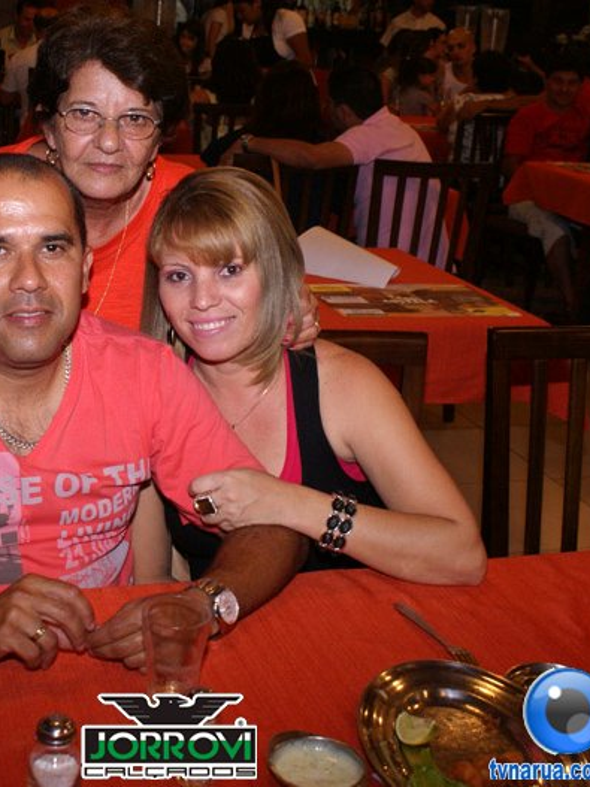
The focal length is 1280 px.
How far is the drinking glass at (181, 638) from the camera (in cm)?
125.8
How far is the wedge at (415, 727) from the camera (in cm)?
118.6
